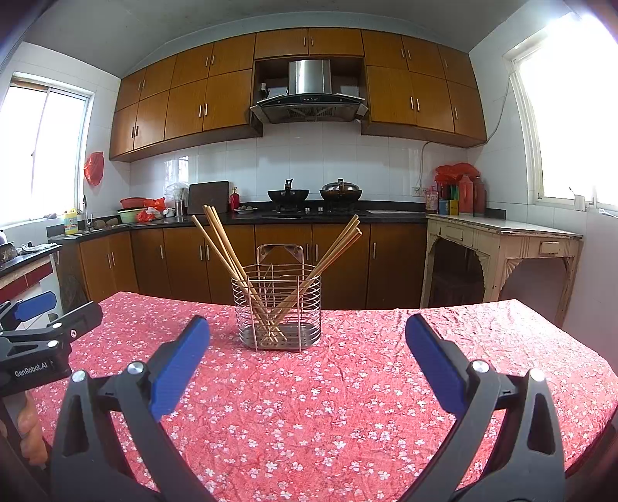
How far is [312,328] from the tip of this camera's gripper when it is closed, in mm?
317

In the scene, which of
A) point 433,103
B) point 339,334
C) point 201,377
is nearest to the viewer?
point 201,377

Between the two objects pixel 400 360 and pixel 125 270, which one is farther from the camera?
pixel 125 270

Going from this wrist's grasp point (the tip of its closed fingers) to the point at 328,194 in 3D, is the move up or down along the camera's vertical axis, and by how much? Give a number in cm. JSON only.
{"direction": "up", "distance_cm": 45.3}

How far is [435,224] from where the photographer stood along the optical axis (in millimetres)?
1277

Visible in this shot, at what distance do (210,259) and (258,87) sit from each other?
1.461 meters

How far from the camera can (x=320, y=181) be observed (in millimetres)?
1975

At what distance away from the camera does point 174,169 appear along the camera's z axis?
2.012 m

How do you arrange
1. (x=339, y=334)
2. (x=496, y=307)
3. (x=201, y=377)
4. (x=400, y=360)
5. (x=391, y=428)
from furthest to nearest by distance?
(x=496, y=307)
(x=339, y=334)
(x=400, y=360)
(x=201, y=377)
(x=391, y=428)

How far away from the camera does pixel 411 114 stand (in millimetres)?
1470

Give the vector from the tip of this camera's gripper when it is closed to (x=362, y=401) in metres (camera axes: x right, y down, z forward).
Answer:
(0.069, 0.156, 0.129)

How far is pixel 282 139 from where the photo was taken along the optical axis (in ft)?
6.290

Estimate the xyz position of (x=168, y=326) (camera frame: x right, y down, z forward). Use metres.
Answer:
(-0.292, 0.158, 0.420)

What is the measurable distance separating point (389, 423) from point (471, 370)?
8.81 inches

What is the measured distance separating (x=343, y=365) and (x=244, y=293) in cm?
19.5

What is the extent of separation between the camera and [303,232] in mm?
1504

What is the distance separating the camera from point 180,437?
6.97 inches

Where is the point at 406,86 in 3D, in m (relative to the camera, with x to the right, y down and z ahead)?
(0.779, -1.302, 1.417)

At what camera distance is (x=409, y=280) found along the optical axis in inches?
60.72

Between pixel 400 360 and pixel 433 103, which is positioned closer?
pixel 400 360

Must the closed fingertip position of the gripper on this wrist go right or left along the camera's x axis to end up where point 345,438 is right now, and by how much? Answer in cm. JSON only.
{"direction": "right", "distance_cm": 4.0}

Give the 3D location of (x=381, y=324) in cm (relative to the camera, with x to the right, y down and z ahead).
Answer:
(14.9, 14.9, 45.4)

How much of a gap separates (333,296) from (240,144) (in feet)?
5.066

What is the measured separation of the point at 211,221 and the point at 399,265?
138.6cm

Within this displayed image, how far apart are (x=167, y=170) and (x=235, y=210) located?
3.152 ft

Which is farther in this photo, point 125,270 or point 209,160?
point 209,160

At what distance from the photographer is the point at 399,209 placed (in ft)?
6.509
